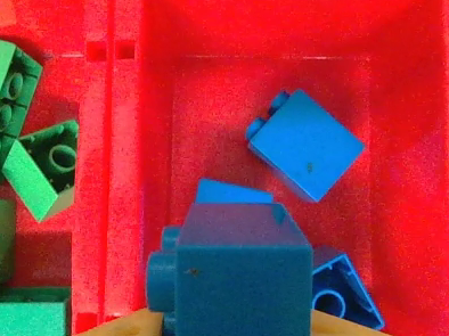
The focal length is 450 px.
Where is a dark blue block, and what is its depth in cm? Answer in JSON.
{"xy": [214, 191], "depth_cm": 18.5}
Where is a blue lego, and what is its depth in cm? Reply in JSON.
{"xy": [301, 140], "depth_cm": 18.8}
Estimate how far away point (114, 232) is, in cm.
14.1
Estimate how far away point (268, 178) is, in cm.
21.8
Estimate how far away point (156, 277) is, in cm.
7.7
